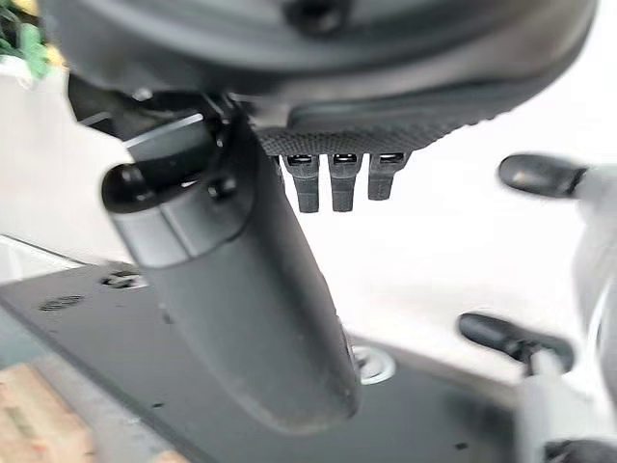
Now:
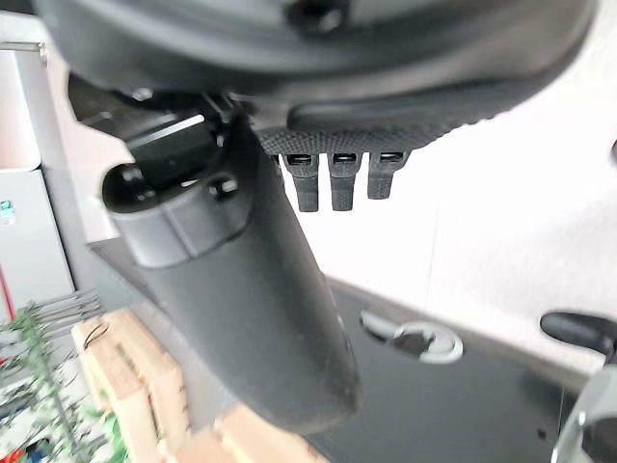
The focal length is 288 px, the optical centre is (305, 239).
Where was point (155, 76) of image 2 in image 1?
on the gripper
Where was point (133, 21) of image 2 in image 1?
on the gripper
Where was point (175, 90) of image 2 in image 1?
on the gripper
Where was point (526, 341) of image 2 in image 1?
[448, 355]
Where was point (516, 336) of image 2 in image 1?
[438, 350]
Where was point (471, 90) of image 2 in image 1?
on the gripper
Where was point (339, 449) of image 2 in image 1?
out of view
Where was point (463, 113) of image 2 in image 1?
on the gripper
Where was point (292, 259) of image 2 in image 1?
on the gripper
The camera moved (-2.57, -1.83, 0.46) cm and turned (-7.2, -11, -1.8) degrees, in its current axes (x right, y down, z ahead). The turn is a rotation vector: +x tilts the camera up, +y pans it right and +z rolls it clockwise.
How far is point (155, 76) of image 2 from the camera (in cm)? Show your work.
Same point in image 1: it moves with the camera, so can't triangulate
Estimated depth ≈ 4.4 cm
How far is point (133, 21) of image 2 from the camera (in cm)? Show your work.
Same point in image 1: it moves with the camera, so can't triangulate
Estimated depth ≈ 3.7 cm
